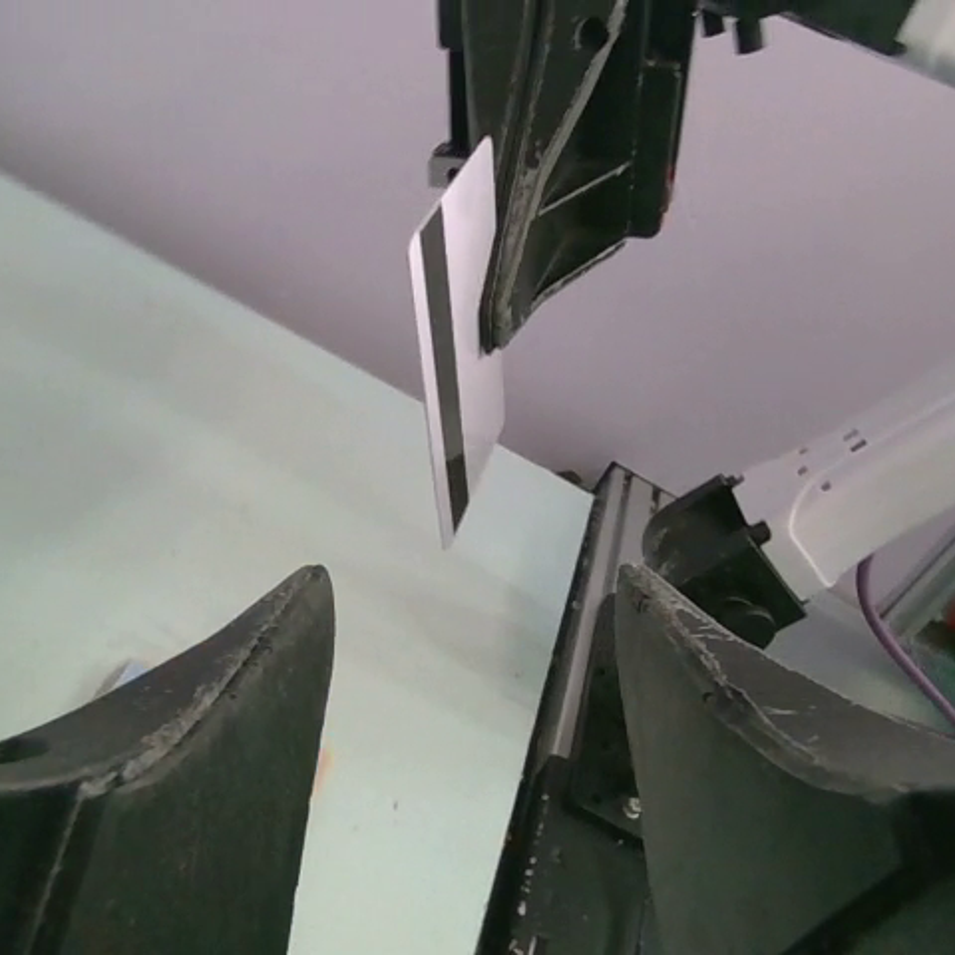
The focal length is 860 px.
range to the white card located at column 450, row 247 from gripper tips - 7.5 cm
